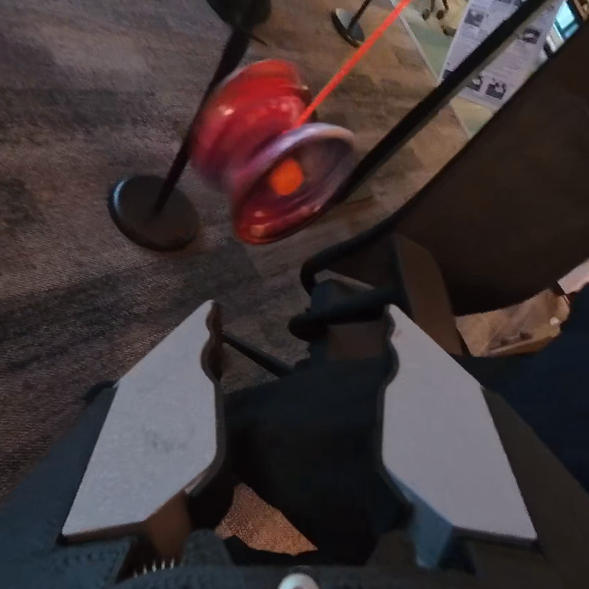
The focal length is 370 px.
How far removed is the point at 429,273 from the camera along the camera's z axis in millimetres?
511

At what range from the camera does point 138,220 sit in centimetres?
107.3

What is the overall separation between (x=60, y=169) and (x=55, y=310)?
1.302 feet

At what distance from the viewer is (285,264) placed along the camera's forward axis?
4.466ft

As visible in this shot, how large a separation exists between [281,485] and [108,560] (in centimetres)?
24.0

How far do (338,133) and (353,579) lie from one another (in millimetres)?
726

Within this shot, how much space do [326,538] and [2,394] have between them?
2.667 feet

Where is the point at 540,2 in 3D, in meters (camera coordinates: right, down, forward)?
(0.619, -0.715, 1.015)

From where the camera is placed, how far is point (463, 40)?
1.39m

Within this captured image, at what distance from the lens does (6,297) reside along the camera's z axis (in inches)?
32.99

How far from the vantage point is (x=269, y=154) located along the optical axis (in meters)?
0.67

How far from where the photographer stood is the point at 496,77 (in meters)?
1.42

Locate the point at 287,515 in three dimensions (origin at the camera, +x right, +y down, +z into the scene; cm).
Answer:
(-0.5, 17.2, 26.6)

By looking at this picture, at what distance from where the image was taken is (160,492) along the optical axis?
0.209 feet

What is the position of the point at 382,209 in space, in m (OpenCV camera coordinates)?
(0.438, -0.395, 1.887)

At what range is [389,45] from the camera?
274.6 cm

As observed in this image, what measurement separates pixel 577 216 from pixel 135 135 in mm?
1179
